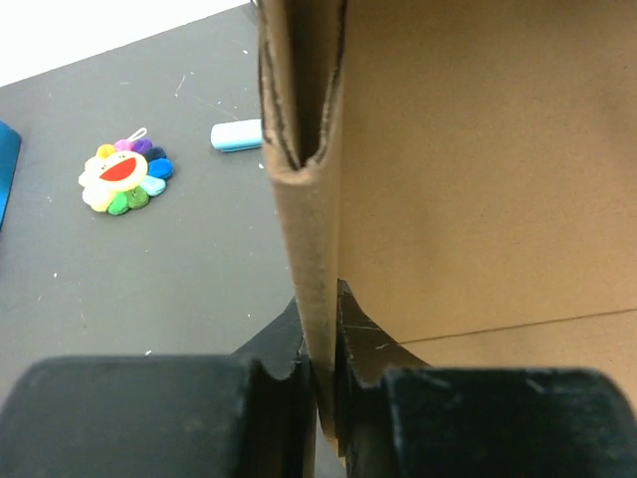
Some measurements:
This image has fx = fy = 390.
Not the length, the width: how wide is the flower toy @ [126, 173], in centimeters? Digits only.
6.9
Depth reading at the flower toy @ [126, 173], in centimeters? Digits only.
30.2
